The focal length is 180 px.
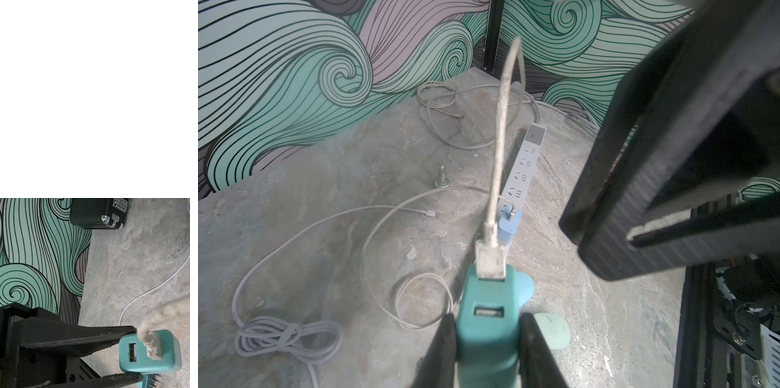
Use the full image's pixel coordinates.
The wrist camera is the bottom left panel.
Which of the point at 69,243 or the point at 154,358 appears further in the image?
the point at 69,243

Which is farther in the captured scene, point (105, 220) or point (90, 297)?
point (90, 297)

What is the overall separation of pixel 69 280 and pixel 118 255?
0.219m

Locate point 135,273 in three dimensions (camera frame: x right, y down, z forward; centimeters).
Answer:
(10.6, -4.5, 46.1)

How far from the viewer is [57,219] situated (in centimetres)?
62.2

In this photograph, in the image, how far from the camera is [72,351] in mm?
150

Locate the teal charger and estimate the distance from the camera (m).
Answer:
(142, 362), 0.112 m

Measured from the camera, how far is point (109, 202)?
18.46 inches

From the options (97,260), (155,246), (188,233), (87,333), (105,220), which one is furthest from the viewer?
(97,260)

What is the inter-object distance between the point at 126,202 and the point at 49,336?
437 mm

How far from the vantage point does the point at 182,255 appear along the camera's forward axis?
1.155 feet

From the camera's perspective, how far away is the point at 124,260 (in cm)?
50.2

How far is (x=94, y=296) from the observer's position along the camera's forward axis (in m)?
0.609

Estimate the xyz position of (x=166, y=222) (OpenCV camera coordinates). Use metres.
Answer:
(0.159, -0.146, 0.395)

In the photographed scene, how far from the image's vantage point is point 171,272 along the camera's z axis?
372 mm

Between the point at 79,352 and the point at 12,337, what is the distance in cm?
4.8

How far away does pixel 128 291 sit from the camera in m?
0.480

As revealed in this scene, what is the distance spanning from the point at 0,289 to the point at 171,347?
1.877ft
